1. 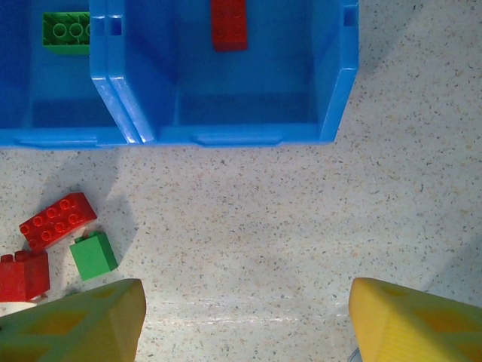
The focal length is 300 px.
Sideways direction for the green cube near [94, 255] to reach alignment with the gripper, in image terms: right.
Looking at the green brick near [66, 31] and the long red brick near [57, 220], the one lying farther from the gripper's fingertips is the green brick.
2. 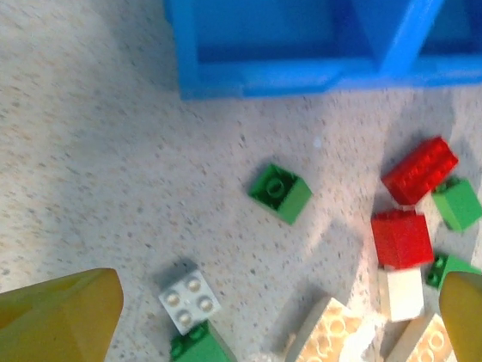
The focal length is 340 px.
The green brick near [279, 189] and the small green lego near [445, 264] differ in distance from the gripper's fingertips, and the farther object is the small green lego.
